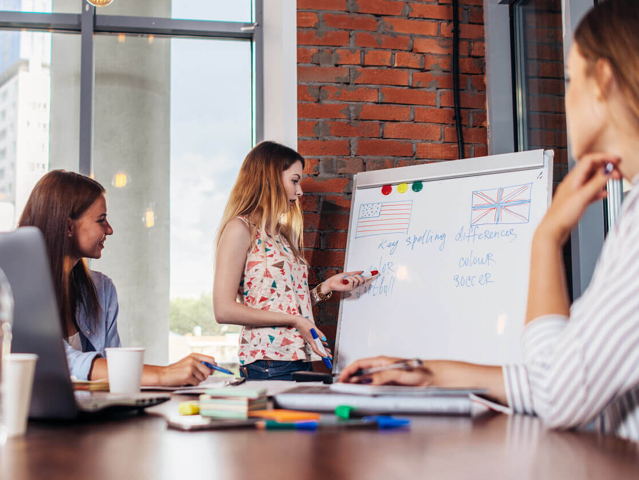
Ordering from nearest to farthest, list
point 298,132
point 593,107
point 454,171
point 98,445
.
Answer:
point 98,445
point 593,107
point 454,171
point 298,132

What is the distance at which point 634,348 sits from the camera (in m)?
0.74

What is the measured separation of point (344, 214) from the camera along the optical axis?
283 centimetres

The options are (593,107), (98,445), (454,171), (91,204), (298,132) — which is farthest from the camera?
(298,132)

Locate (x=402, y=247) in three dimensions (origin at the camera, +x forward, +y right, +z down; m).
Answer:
(2.35, 0.33, 0.03)

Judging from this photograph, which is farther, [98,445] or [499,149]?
[499,149]

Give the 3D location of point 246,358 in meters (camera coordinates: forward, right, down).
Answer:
(2.27, -0.28, 0.46)

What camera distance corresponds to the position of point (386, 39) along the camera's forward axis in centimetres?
295

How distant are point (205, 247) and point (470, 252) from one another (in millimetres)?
1479

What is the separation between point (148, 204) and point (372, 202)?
126 cm

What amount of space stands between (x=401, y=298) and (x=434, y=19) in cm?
157

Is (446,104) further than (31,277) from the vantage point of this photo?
Yes

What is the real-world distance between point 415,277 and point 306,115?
1027 millimetres

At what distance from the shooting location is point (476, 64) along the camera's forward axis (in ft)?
9.92

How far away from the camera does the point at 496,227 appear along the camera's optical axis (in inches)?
85.4

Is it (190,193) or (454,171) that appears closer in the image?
(454,171)

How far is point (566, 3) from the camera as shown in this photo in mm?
2322

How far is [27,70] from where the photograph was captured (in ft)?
10.0

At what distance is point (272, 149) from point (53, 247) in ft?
3.50

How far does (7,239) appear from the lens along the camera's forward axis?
76cm

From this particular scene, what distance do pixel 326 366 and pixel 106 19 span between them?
6.95 feet

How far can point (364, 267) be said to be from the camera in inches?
96.1

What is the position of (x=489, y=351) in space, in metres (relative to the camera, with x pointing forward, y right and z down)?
(2.05, 0.59, 0.39)
